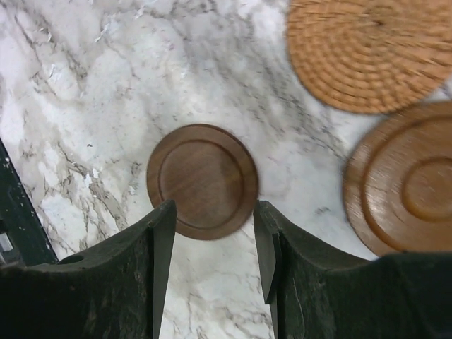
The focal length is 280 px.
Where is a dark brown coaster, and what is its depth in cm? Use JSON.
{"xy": [203, 180], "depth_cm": 21.0}
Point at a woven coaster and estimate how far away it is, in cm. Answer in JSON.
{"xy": [367, 50], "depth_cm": 16.8}
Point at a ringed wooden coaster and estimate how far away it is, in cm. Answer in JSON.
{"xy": [406, 183], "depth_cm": 17.4}
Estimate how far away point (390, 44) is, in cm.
16.5
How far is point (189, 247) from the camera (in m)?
0.229
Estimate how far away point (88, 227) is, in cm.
25.3
